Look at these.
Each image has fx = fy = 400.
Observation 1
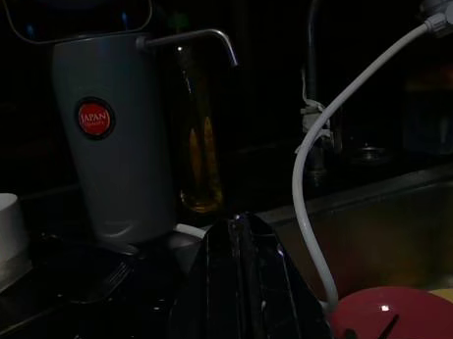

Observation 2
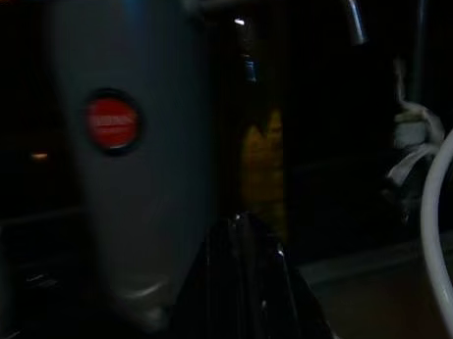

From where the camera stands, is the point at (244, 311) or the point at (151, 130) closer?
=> point at (244, 311)
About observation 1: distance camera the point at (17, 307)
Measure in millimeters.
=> 375
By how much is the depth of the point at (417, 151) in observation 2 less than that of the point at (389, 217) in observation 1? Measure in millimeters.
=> 180
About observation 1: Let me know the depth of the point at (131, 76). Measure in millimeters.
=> 432
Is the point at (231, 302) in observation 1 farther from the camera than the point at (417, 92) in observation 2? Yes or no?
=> no
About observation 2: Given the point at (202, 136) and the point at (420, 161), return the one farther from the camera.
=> point at (420, 161)
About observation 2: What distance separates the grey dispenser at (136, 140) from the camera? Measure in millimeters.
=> 283
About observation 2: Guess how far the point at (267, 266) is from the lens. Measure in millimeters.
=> 82
